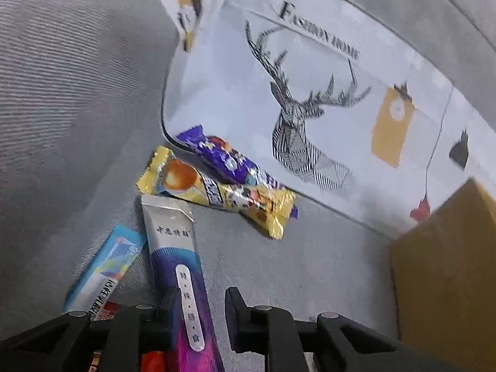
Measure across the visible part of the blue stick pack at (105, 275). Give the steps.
Actual size ≈ 2.2 cm
Edge pixels: (90, 265), (117, 284)
Size in pixels = sqrt((117 - 90)^2 + (284 - 265)^2) = 33 px
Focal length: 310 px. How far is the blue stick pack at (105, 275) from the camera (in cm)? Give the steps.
Distance from the camera = focal length * actual size / size in pixels = 310 * 2.2 / 33 = 20.7 cm
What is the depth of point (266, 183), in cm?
25.9
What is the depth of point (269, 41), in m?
0.346
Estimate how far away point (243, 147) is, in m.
0.315
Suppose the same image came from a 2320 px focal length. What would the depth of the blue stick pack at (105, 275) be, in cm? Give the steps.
Distance from the camera = focal length * actual size / size in pixels = 2320 * 2.2 / 33 = 154.7 cm
